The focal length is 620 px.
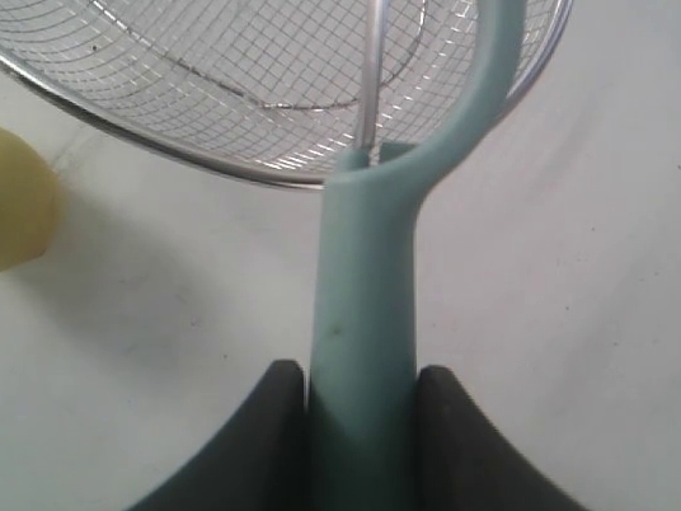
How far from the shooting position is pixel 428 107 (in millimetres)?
279

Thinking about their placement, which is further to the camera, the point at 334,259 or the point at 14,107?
the point at 14,107

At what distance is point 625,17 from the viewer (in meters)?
0.288

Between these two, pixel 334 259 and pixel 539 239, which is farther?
pixel 539 239

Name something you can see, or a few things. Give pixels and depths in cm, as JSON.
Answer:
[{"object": "peeler", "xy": [356, 261], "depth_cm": 11.3}]

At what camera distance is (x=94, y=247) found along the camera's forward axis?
10.80 inches

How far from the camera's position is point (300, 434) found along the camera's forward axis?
0.343ft

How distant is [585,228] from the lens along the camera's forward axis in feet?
0.920

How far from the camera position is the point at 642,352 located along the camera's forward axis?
0.276 metres

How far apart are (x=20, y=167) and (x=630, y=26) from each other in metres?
0.267

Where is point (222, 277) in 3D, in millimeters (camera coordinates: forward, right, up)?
(275, -51, -10)

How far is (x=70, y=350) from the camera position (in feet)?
0.887

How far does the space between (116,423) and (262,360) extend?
0.214ft

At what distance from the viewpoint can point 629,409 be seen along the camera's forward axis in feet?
0.900

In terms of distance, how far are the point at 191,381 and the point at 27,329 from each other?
0.072 meters

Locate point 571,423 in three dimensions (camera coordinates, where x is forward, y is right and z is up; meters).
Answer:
(0.273, 0.101, -0.074)

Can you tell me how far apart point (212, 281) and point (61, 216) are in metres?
0.070
